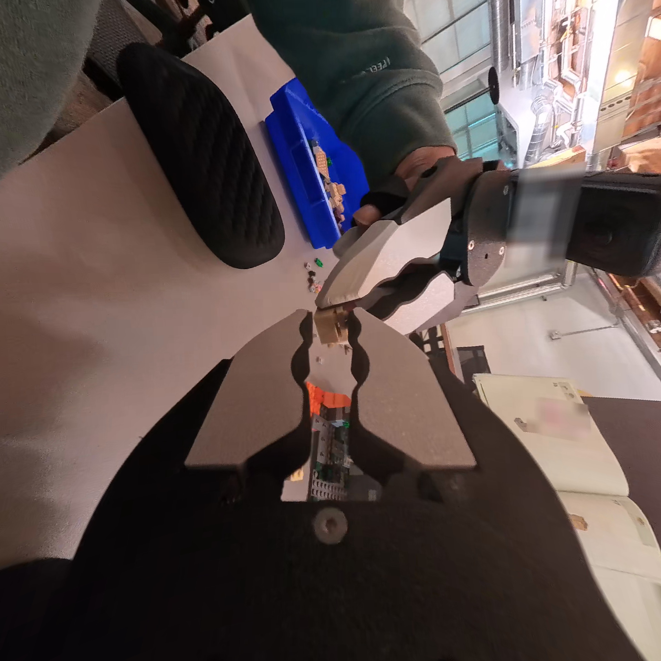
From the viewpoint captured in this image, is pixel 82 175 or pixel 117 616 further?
pixel 82 175

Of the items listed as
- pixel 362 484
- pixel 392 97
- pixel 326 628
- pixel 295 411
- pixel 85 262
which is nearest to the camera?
pixel 326 628

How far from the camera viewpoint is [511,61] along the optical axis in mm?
4499

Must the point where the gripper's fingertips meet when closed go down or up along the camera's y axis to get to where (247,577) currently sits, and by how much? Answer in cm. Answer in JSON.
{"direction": "down", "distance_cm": 4.7}

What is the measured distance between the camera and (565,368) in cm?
408.8

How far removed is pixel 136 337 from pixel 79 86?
7.56 inches

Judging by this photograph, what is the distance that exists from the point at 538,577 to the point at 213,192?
0.283 m

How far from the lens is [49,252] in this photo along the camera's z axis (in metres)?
0.145

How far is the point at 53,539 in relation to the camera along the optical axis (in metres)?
0.123

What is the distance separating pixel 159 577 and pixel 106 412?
14.3 centimetres

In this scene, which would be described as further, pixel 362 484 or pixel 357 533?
pixel 362 484

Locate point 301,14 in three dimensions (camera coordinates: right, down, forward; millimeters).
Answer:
(-22, -243, 213)

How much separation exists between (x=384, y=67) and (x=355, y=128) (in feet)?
0.149

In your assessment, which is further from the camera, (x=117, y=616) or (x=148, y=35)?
(x=148, y=35)

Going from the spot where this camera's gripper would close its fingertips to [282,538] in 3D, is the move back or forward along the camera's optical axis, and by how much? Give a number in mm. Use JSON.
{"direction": "back", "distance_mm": 96}

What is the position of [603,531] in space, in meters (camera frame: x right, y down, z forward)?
(0.369, 0.272, 0.375)

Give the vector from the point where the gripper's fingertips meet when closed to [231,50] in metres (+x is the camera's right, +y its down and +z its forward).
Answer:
(-0.125, -0.346, 0.208)

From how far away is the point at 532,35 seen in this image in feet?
13.561

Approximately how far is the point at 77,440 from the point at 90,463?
1.4cm

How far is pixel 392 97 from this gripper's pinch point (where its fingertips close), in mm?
206

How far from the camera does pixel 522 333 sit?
4695mm

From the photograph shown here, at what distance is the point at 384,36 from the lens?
0.214 metres

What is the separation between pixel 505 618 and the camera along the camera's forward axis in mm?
40

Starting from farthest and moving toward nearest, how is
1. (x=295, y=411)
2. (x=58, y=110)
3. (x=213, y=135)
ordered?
(x=213, y=135)
(x=58, y=110)
(x=295, y=411)

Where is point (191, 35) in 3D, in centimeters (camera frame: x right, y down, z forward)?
(-52.9, -112.1, 105.3)

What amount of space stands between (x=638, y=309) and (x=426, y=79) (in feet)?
16.518

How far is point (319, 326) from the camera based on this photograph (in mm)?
138
